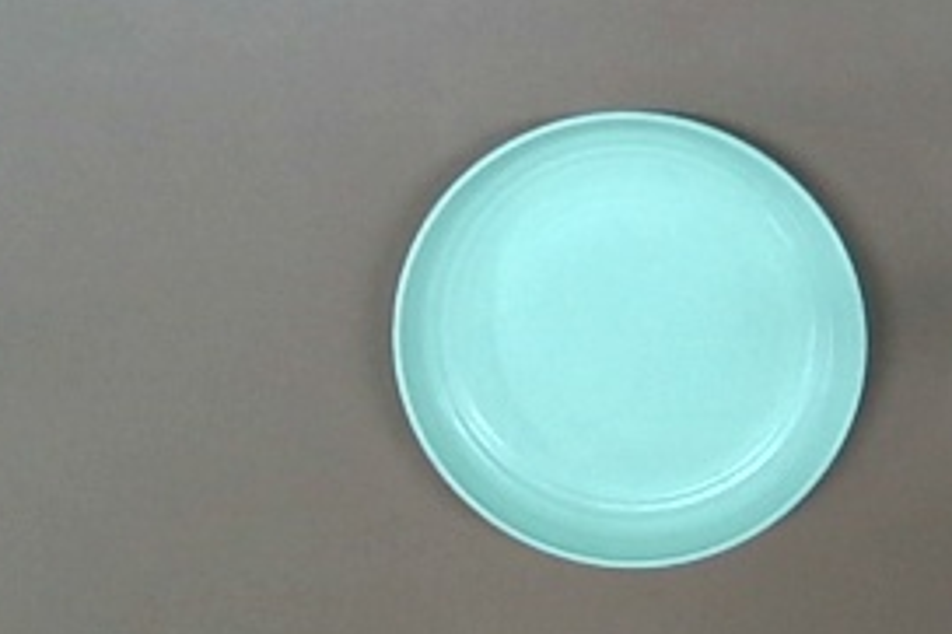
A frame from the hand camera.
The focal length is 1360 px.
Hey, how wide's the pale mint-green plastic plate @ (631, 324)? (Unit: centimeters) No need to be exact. The span of the pale mint-green plastic plate @ (631, 324) from edge to edge is 20 cm.
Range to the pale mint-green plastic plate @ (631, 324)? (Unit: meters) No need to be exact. In this image, the depth of the pale mint-green plastic plate @ (631, 324) is roughly 0.59 m.
